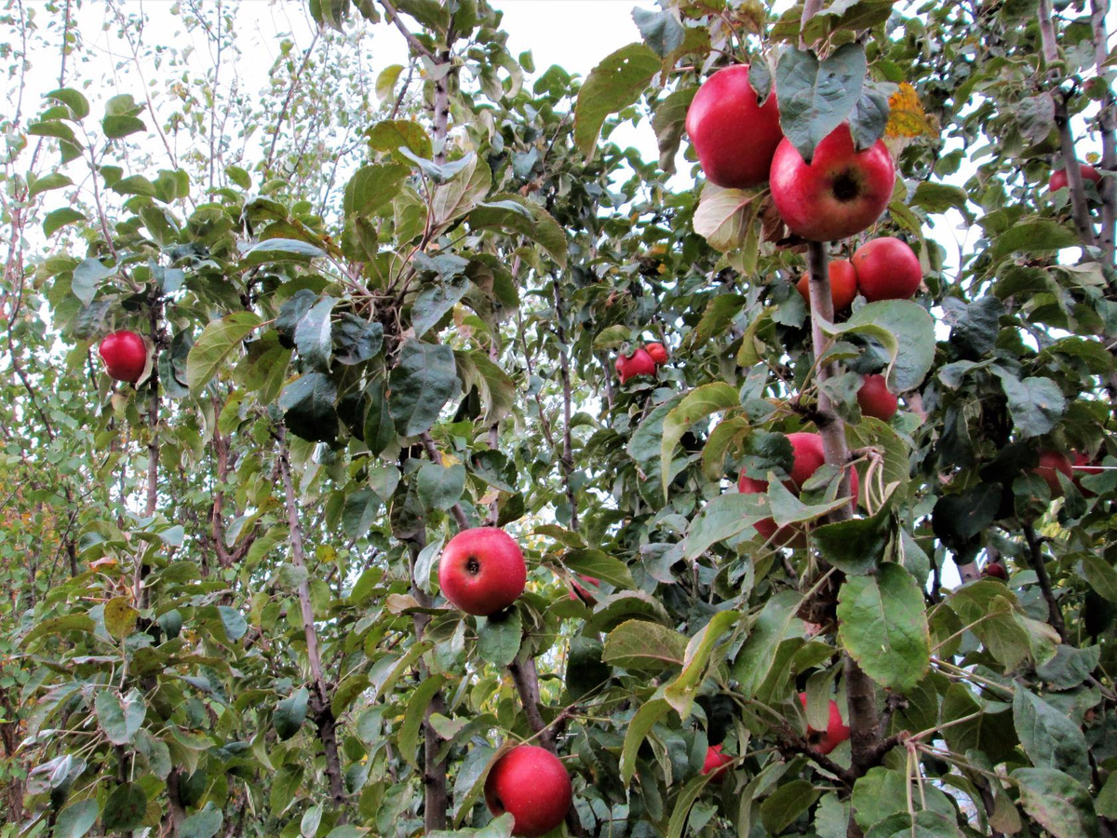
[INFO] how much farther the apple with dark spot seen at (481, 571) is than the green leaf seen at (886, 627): 28 cm
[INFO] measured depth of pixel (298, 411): 83 cm
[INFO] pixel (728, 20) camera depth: 66 cm
